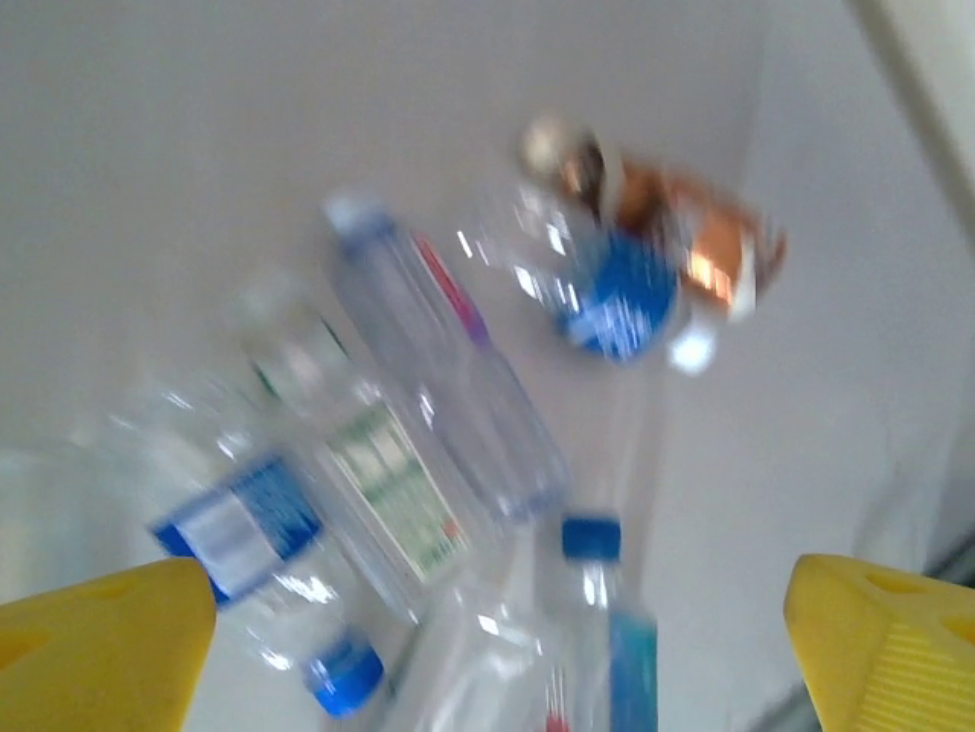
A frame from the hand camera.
Check the distance from my fingertips to the pink-label bottle at <450, 359>.
A: 7.6 inches
B: 20.2 inches
C: 12.4 inches
D: 32.9 inches
A: 7.6 inches
